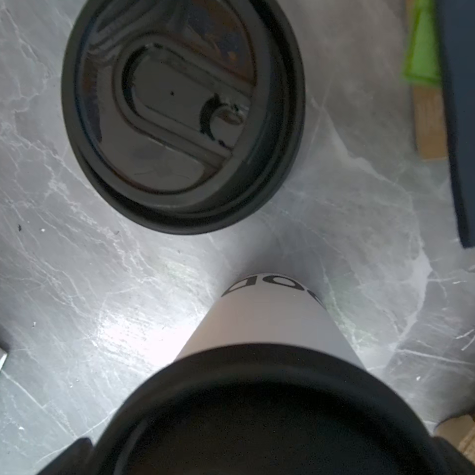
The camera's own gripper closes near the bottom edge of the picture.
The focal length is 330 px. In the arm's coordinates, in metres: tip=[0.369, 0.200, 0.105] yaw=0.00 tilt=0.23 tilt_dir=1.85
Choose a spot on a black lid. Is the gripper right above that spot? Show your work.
Black lid: pixel (186, 98)
Spot straight below the gripper: (265, 318)
Gap right in the image: about -0.024 m
Gap up in the image: about 0.094 m
Image right, in the arm's axes = (cos(yaw), sin(yaw)) = (cos(0.00), sin(0.00)) = (1.000, 0.000)
Image up, in the arm's axes = (-sin(yaw), cos(yaw)) = (0.000, 1.000)
Move = gap right * image right + gap up * image up = -0.024 * (1.000, 0.000) + 0.094 * (0.000, 1.000) = (-0.024, 0.094) m
Goal = tip + move = (0.369, 0.200) + (-0.024, 0.094) = (0.345, 0.294) m
Distance to move = sqrt((-0.024)^2 + 0.094^2) = 0.097 m
Lined up (within 0.02 m)? 0.097 >= 0.02, so no
